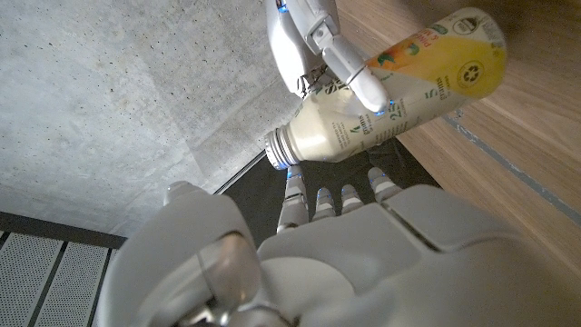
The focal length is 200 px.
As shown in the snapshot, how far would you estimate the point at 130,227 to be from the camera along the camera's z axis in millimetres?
1232

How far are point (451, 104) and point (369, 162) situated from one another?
515 mm

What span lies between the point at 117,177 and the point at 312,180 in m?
0.929

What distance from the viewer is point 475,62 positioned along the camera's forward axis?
0.155 m

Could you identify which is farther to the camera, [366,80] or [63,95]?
[63,95]

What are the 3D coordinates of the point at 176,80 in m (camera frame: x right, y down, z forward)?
(-0.408, -0.303, 0.752)

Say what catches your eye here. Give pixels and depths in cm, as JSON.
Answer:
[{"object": "silver cap", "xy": [280, 151], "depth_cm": 19.6}, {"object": "bottle", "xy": [398, 82], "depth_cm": 16.5}]

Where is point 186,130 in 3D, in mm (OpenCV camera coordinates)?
(-444, -158, 898)

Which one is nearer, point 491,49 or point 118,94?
point 491,49

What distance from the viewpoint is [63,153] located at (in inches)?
32.11

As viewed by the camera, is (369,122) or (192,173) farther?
(192,173)

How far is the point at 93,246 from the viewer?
3.694 ft

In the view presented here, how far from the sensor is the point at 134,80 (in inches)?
28.10

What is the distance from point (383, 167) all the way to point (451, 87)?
50.3 cm

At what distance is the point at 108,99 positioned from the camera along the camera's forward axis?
28.76 inches

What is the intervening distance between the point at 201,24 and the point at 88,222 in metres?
1.167

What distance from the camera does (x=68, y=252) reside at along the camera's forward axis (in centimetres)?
102.8

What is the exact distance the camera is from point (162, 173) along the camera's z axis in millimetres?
1026
